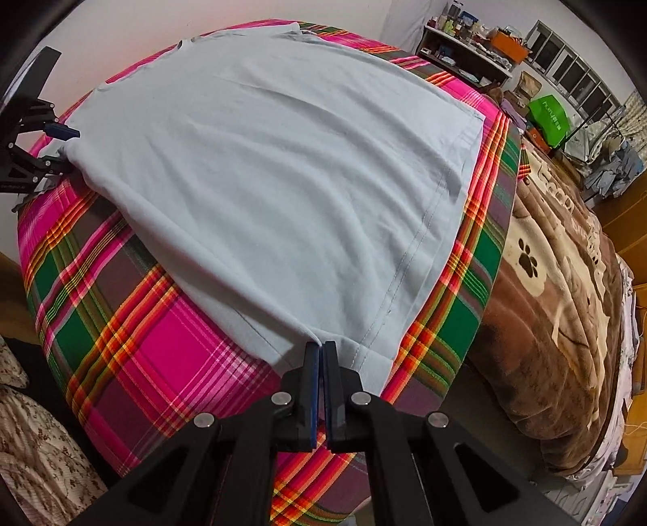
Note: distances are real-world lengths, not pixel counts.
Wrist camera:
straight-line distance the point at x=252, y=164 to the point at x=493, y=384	688 mm
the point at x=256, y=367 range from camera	125 mm
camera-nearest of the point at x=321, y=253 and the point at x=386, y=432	The point at x=386, y=432
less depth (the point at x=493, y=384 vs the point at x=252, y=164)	The point at x=252, y=164
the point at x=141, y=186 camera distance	149 mm
